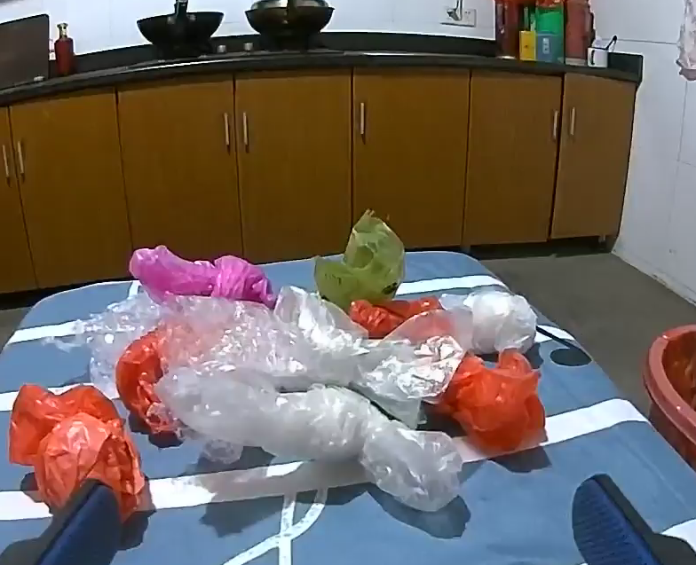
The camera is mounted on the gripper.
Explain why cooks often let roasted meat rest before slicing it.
Resting helps the meat keep more of its juices when it is cut.
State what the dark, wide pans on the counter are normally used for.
They are normally used for cooking food, such as by stir-frying.
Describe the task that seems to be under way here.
A gripper seems to be picking up or sorting a pile of crumpled plastic bags.
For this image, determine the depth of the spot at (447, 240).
198 centimetres
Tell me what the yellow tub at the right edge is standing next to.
The tub is red, not yellow; it's beside the blue-covered table.
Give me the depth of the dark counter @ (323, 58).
163 centimetres
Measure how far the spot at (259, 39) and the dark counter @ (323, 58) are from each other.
42 centimetres
